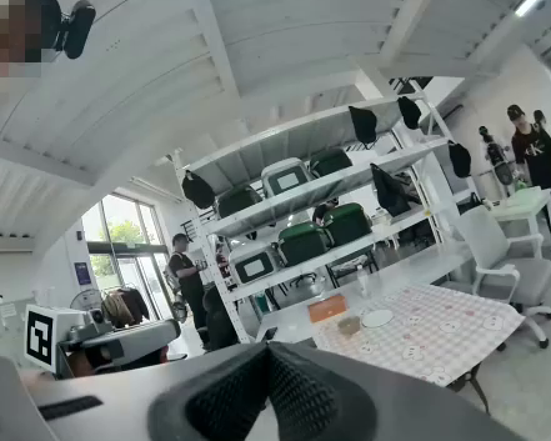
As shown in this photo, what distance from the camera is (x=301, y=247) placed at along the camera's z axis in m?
1.172

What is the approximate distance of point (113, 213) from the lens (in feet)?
14.310

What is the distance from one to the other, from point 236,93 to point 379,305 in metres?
2.133

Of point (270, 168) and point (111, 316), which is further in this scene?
point (111, 316)

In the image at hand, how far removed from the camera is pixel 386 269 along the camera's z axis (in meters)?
1.509

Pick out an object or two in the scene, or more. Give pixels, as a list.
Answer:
- blue sign (84, 271)

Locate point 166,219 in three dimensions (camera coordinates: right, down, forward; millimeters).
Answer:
(-3680, -130, 5909)

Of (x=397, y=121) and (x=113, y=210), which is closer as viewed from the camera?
(x=397, y=121)

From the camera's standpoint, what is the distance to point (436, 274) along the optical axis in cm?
98.2

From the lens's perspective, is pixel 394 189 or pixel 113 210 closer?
pixel 394 189

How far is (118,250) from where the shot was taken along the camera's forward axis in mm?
3932

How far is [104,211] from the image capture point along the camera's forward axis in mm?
4041

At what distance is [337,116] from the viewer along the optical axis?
1.245 m

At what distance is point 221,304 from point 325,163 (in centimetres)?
118.6

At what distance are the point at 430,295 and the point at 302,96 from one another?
2.112m

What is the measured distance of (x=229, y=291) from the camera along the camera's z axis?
39.89 inches

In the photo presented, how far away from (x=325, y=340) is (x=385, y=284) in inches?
27.29

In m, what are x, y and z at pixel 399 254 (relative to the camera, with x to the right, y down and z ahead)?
(2.428, 0.591, 3.280)
